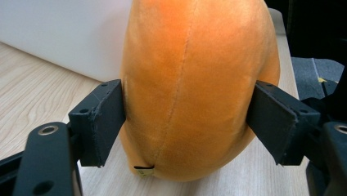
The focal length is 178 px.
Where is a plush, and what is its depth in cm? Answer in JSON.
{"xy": [193, 81], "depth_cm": 8.2}
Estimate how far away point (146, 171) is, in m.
0.106
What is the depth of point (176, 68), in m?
0.080
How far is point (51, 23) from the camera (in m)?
0.201
